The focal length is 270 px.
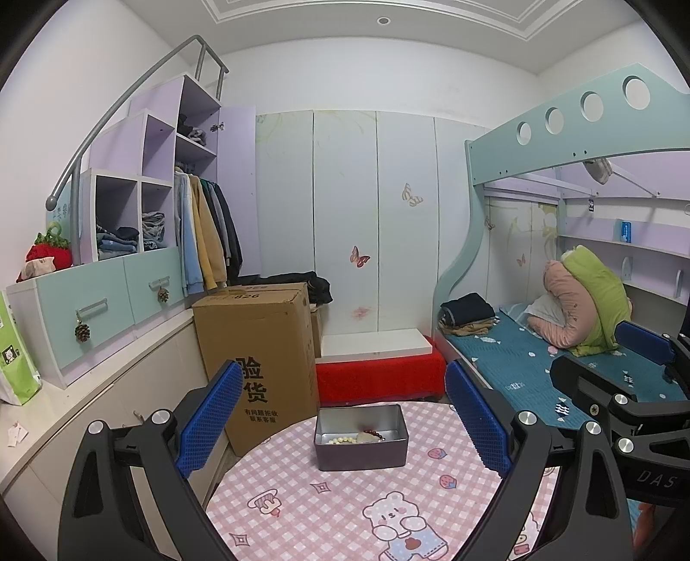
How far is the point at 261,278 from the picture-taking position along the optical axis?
1.602m

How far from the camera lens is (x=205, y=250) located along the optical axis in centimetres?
109.2

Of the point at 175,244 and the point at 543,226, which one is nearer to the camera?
the point at 175,244

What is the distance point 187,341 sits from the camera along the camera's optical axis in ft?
3.029

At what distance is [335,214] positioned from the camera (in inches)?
63.52

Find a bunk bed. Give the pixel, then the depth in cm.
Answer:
(539, 358), 111.0 cm

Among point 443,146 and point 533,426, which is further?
point 443,146

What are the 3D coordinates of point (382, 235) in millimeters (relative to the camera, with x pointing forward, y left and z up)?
(1655, -231, 339)

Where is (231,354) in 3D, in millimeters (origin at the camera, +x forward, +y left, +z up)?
(992, 467, -268)

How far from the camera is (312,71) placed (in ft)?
4.530

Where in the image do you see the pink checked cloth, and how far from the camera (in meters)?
(345, 509), 0.285 meters

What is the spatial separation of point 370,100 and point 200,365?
1830 millimetres

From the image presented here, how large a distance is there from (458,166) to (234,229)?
1.502 m

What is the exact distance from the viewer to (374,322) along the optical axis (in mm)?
1780

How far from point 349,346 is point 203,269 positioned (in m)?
0.936

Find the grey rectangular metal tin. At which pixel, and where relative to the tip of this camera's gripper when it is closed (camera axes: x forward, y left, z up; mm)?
[361,436], offset (304, -28, -233)

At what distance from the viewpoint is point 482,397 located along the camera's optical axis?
0.083 meters

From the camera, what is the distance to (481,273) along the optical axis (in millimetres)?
1723

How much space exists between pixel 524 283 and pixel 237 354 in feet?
6.567

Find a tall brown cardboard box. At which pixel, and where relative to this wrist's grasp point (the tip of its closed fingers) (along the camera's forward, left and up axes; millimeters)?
(259,358), offset (868, 345, -241)

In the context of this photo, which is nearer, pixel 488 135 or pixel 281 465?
pixel 281 465
